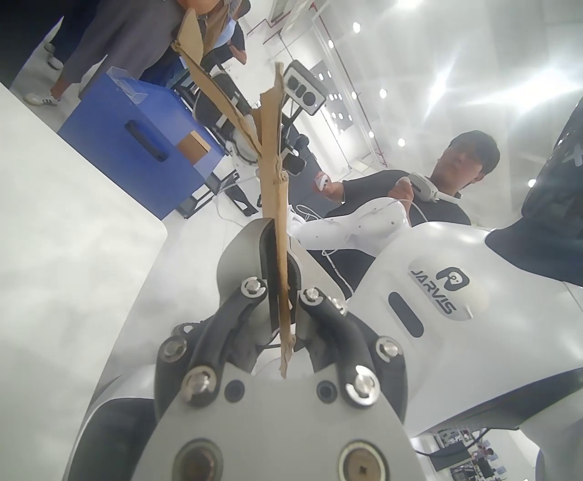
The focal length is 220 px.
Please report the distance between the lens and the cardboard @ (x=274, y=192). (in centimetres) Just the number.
12.0

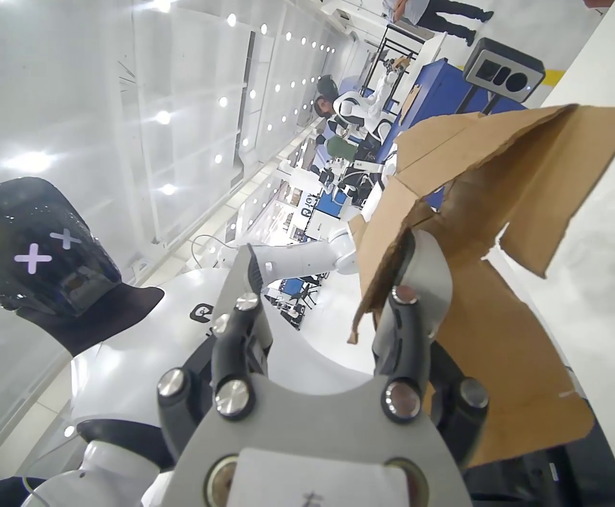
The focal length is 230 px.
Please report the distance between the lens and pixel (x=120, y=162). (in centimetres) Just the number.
296.8

